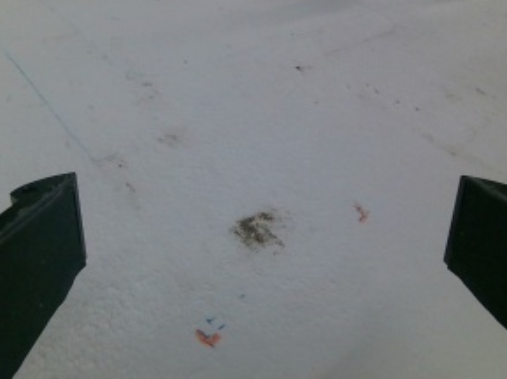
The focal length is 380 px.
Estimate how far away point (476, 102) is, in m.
0.28
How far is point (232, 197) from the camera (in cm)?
18.8
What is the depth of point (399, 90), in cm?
28.3
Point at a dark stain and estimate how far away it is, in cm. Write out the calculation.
Pixel: (253, 232)
Opposite edges: (251, 217), (261, 249)
Size in pixels = √((261 − 251)² + (249 − 217)²) = 34 px
Physical size ≈ 1.6 cm
Depth = focal length × physical size / size in pixels = 380 × 1.6 / 34 = 17.9 cm
